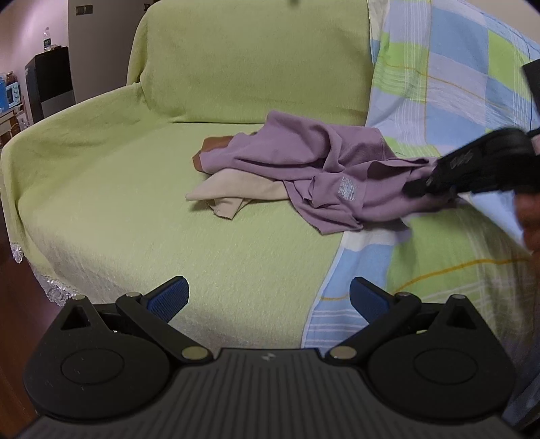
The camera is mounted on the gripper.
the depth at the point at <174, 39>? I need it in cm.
64.1

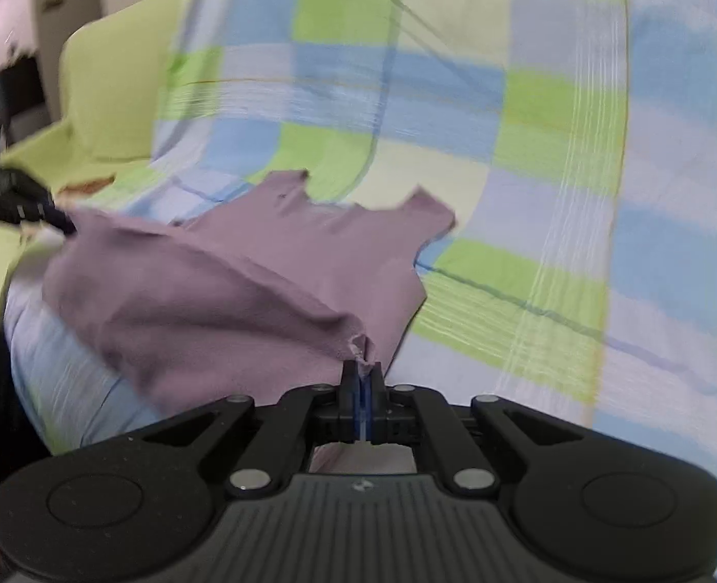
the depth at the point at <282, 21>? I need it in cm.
51.8

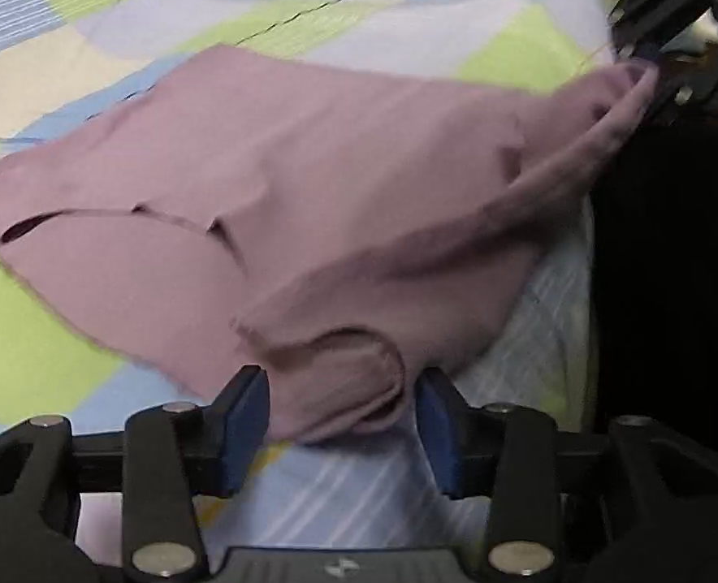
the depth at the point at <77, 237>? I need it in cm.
27.9

